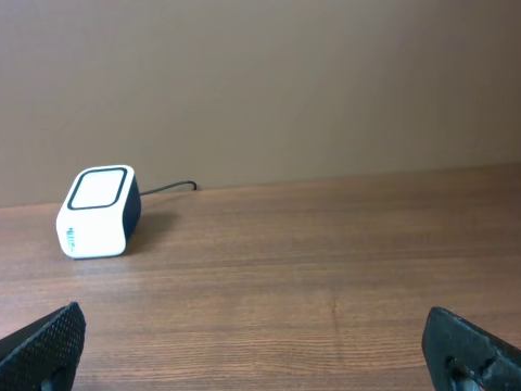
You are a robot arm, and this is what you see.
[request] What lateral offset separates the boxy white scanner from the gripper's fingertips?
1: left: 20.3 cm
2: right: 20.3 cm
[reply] 1
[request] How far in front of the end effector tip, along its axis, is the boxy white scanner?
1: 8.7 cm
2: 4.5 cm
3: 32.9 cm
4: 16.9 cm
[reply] 3
